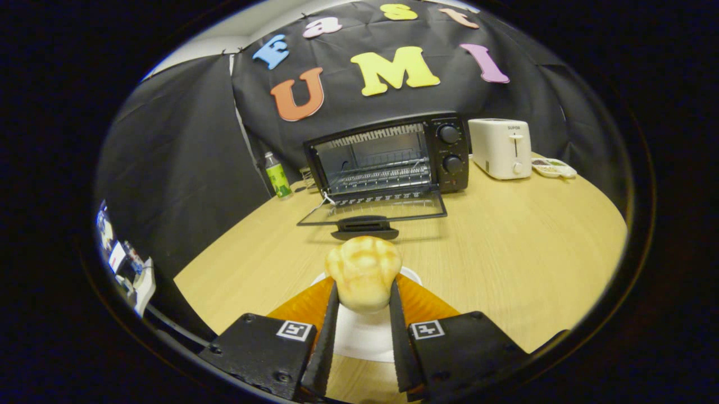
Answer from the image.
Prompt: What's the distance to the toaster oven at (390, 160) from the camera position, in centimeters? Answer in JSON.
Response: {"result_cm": 56.2}

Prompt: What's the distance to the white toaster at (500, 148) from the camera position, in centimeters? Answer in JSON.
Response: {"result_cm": 31.0}

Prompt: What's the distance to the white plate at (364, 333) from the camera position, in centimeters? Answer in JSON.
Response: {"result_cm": 13.8}

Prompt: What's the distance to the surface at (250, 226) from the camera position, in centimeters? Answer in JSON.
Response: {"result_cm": 46.9}

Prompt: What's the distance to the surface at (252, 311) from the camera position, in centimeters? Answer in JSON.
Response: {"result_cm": 17.7}

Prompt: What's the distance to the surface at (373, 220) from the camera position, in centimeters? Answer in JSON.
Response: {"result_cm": 27.0}

